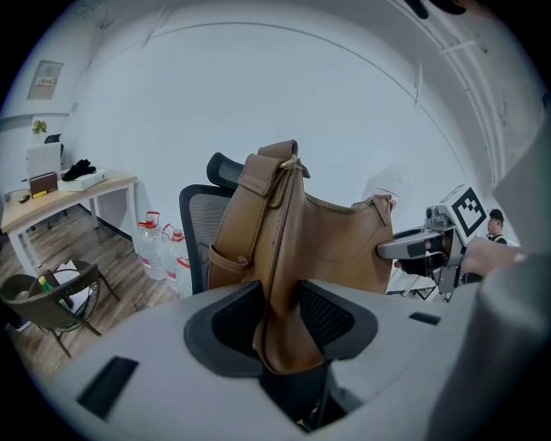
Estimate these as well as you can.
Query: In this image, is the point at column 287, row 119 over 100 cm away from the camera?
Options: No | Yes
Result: No
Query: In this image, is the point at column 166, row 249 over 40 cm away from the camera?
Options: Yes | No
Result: Yes
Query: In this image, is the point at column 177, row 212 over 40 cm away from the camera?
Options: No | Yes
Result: Yes
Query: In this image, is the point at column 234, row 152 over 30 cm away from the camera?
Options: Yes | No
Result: Yes
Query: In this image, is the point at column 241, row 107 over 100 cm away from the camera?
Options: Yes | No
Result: No
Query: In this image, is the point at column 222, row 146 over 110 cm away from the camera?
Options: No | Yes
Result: No
